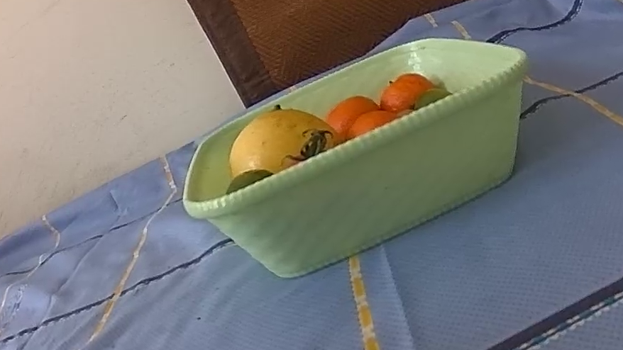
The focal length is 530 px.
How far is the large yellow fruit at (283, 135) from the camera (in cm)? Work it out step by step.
Actual size: about 5.3 cm
Edges: (229, 160), (320, 119)
Size in the image = sqrt((320 - 229)^2 + (160 - 119)^2) = 100 px
Depth = focal length * actual size / size in the image = 530 * 5.3 / 100 = 28.1 cm
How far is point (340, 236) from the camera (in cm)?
23.3
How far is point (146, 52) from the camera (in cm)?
52.0
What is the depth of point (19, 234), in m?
0.600
